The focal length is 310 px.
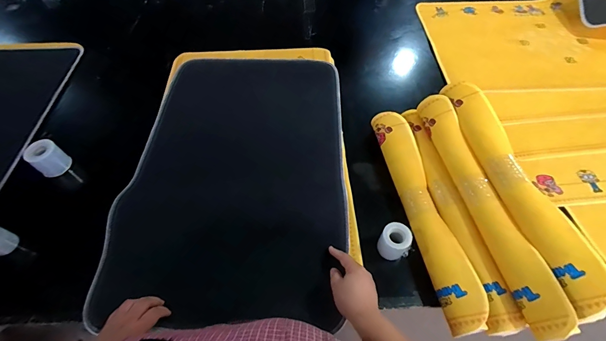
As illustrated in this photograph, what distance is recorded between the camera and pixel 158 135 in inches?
30.98

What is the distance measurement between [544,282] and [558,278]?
0.026 metres

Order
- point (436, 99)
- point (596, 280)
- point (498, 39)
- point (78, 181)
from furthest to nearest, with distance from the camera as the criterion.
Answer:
1. point (498, 39)
2. point (78, 181)
3. point (436, 99)
4. point (596, 280)

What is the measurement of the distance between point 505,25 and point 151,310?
4.467ft

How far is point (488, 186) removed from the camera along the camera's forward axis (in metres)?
0.603

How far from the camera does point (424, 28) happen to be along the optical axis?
1096 millimetres

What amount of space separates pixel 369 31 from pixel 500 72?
43.9 centimetres

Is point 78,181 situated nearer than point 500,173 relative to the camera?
No

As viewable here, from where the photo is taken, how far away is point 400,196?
682mm

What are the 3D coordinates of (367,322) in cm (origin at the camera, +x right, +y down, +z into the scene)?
(9.8, 23.0, 46.9)

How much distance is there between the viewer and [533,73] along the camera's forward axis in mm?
952

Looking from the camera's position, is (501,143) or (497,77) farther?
(497,77)

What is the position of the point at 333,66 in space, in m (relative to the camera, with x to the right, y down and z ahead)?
(0.098, -0.328, 0.973)

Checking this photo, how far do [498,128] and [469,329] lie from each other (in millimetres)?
392

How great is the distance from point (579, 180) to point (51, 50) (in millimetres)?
1672

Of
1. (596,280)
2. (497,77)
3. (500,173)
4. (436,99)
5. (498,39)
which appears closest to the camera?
(596,280)

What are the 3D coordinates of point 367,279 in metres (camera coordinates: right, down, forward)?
(0.110, 0.187, 0.528)

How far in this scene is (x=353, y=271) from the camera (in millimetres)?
541

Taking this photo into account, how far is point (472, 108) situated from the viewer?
2.213 ft

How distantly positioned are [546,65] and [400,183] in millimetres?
704

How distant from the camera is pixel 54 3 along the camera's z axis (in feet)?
3.874

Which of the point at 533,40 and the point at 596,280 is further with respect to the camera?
the point at 533,40

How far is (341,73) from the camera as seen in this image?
37.75 inches
